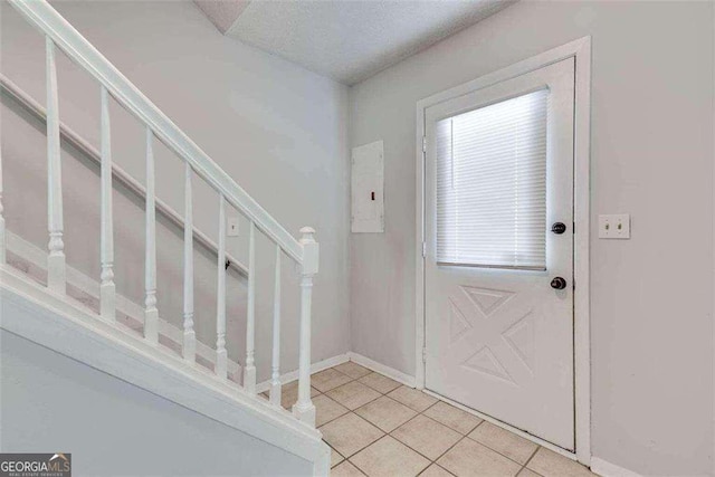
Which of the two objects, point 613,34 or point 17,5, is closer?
point 17,5

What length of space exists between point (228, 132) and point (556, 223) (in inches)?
82.1

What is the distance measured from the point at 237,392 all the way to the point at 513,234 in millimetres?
1604

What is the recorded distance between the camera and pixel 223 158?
6.68 ft

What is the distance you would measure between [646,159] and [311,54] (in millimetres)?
2142

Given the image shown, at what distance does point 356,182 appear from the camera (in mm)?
2695

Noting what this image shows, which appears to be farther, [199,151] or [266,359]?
[266,359]

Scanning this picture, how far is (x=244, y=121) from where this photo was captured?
2.13 meters

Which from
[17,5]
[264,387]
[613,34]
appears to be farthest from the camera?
[264,387]

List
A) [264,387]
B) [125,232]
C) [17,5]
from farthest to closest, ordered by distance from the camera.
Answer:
[264,387], [125,232], [17,5]

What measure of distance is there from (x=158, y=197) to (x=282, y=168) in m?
0.86

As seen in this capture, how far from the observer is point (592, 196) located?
4.82 feet

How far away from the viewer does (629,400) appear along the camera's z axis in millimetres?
1382

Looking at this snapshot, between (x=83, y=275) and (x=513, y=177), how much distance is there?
2334mm

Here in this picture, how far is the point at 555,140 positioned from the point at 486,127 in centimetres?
40

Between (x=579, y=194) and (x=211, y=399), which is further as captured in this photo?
(x=579, y=194)

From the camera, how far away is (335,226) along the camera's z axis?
105 inches

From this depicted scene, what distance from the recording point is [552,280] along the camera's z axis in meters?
1.59

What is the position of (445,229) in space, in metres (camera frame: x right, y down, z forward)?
(0.60, -0.06, 2.06)

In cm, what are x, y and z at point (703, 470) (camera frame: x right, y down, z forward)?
(140, 94, 122)

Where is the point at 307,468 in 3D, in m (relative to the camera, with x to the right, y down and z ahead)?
(-0.22, 1.02, 1.34)

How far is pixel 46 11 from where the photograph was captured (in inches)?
32.7

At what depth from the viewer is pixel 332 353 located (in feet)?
8.73
